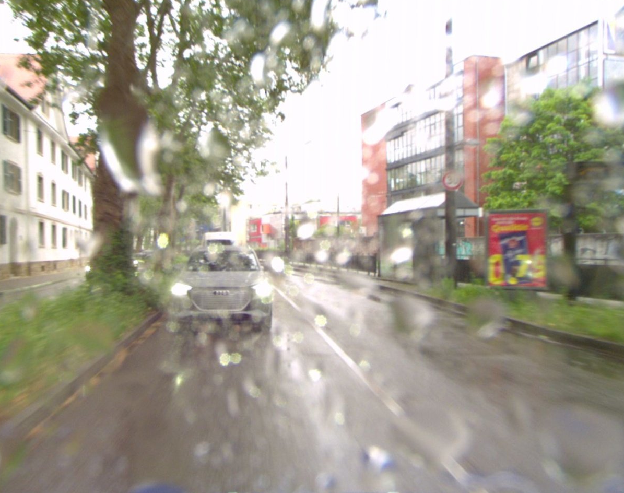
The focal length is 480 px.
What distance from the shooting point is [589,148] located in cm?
3440

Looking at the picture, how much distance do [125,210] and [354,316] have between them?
19.7 ft

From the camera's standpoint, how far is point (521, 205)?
3536cm

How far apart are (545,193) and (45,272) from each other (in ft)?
110

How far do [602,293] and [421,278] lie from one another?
670 cm

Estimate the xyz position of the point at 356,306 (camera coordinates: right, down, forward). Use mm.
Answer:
(1112, 1716, 13930)

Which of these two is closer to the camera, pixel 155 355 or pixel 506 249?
pixel 155 355

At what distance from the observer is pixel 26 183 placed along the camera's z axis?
83.7ft

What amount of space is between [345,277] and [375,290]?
451 cm

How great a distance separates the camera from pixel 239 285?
8.80 meters

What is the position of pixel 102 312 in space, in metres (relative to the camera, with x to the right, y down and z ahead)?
(-4.36, 1.35, 9.15)

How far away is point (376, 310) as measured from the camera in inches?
505

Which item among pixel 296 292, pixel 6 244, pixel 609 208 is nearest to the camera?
pixel 296 292

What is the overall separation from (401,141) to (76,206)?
39.8m

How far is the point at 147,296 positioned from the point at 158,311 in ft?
1.54

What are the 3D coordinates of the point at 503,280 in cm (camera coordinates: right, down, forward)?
(431, 81, 1205)

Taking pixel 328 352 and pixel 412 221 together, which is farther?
pixel 412 221

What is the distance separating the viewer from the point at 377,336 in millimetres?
9382

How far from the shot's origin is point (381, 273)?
20422 millimetres

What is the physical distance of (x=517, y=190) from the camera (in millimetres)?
37163

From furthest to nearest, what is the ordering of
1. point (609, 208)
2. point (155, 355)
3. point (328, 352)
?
point (609, 208)
point (328, 352)
point (155, 355)

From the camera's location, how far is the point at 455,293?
1435 cm

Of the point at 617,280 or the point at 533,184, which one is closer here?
the point at 617,280
